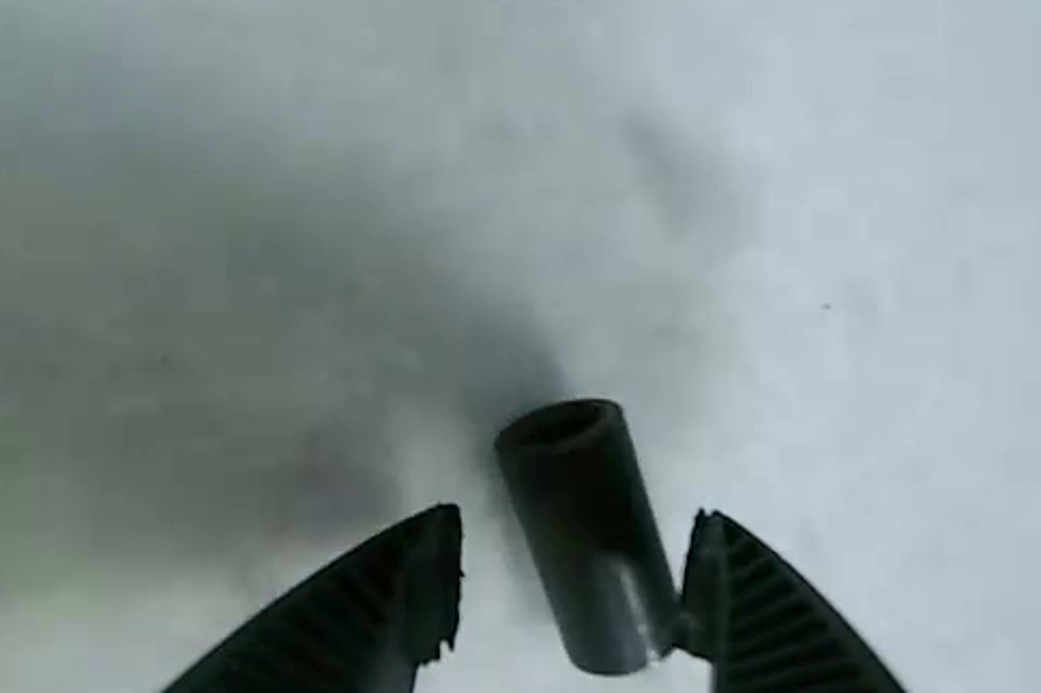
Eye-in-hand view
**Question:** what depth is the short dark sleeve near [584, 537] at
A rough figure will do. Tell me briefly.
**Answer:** The z-distance from the camera to the short dark sleeve near [584, 537] is 0.12 m.

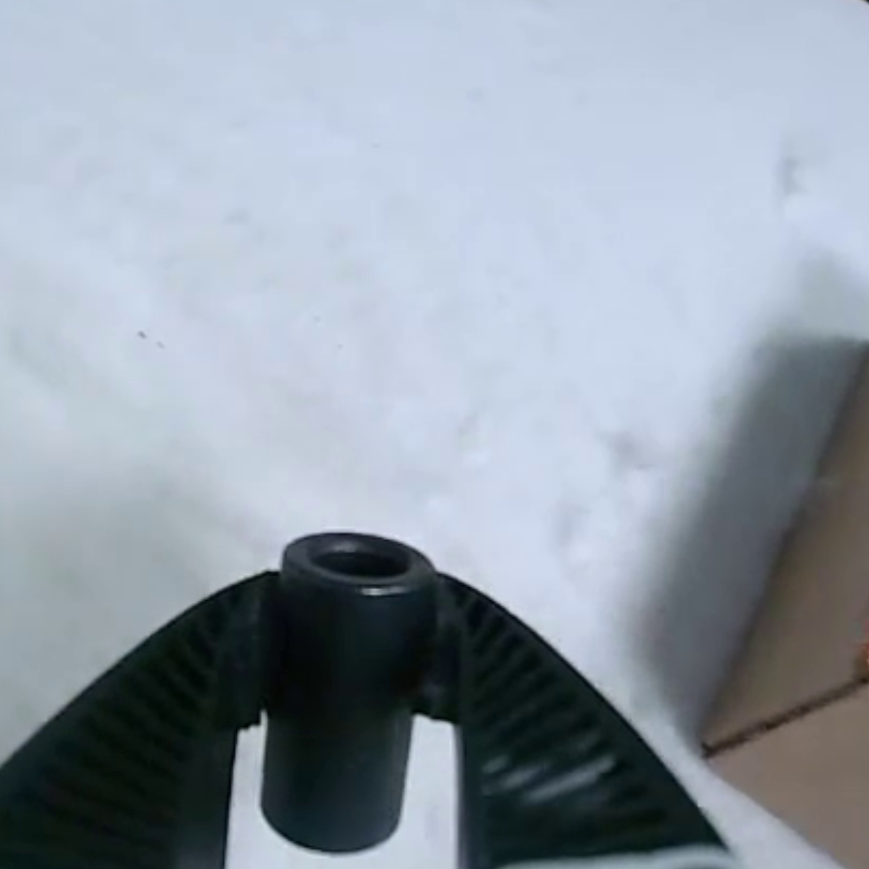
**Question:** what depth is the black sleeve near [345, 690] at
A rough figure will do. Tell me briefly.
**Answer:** The z-distance from the camera to the black sleeve near [345, 690] is 0.12 m.

